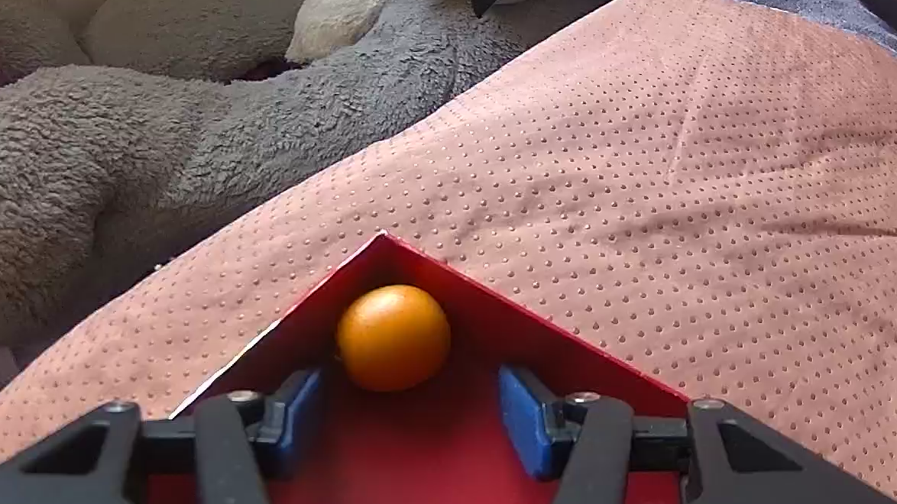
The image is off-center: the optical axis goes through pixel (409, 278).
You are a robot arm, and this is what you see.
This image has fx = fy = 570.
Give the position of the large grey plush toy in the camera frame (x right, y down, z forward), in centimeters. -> (-26.2, -9.6, 58.3)
